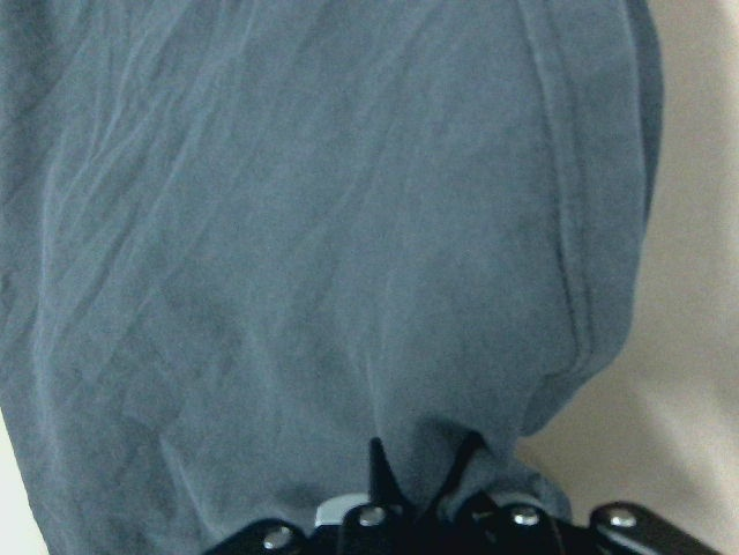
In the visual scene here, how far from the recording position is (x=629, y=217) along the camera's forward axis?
7.83 inches

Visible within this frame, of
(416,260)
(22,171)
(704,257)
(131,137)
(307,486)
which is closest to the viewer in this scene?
(704,257)

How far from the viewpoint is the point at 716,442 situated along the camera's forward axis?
14.8 cm

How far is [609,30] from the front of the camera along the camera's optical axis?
196 mm

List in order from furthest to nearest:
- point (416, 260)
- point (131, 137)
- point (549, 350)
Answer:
point (131, 137) → point (416, 260) → point (549, 350)

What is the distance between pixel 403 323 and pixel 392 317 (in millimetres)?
10

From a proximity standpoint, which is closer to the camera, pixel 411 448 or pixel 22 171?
pixel 411 448

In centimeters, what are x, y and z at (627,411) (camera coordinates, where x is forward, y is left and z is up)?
(15.7, -7.6, -4.0)

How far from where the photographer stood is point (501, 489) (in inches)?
6.74

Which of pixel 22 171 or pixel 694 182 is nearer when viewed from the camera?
pixel 694 182

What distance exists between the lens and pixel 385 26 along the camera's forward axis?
236 millimetres

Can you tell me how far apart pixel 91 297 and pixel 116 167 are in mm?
79

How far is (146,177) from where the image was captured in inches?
11.95

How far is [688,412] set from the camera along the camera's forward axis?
15.1 cm

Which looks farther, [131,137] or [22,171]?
[22,171]

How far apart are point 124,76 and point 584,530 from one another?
32.5 cm

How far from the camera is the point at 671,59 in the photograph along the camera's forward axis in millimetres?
150

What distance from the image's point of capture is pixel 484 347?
20.1 cm

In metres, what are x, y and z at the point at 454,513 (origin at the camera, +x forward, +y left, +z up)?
(0.164, -0.026, -0.073)

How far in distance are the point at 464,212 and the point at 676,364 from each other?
9.4 cm

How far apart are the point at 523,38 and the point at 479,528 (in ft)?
0.564

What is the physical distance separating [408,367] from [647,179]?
116 mm

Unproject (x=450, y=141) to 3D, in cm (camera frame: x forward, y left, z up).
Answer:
(22.1, -3.3, 5.5)
